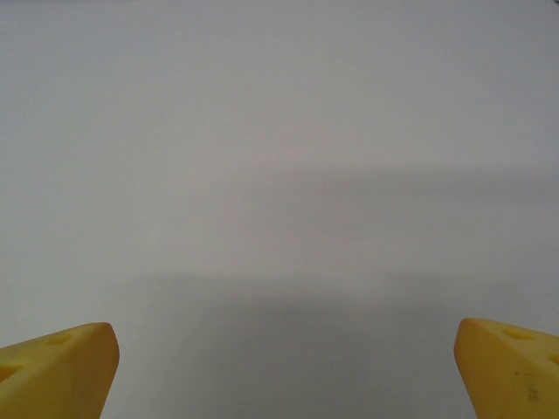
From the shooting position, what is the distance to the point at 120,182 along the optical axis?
0.694 feet

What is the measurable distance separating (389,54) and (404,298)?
226 mm

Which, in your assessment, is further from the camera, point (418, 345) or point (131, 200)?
point (131, 200)

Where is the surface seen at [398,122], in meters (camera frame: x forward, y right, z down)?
(0.236, 0.081, -0.060)

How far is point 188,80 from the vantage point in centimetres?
28.0

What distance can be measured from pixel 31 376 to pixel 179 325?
91mm

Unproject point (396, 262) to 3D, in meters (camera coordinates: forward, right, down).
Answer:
(0.169, 0.057, 0.027)

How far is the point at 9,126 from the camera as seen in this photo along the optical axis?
0.828 feet

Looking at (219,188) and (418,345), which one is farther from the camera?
(219,188)

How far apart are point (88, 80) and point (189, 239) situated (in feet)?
0.657

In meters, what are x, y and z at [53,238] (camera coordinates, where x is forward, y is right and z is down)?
(0.187, -0.126, 0.017)

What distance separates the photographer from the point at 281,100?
10.14 inches

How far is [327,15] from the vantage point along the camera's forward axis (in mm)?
347

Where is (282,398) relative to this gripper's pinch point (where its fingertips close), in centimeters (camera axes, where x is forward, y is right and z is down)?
(4.0, -0.1, 3.9)

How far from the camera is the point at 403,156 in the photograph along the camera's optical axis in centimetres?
21.5

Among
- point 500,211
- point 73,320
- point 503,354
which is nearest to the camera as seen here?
point 503,354

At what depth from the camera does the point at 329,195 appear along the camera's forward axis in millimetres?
197

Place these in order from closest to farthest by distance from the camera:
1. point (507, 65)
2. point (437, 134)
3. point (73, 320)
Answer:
1. point (73, 320)
2. point (437, 134)
3. point (507, 65)

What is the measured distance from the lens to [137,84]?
0.281 meters

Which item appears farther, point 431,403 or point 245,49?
point 245,49

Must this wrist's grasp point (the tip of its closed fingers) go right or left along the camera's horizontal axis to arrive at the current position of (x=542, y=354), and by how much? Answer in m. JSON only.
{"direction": "right", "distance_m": 0.053}

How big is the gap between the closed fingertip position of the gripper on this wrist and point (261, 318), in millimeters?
63

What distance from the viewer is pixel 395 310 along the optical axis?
6.05 inches

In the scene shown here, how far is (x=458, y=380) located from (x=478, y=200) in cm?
10.1

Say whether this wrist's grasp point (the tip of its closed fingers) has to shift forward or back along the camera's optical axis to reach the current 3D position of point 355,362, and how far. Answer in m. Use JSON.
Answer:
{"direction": "forward", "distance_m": 0.047}

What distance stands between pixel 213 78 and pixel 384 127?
0.475 feet

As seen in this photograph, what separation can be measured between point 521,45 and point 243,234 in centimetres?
30.0
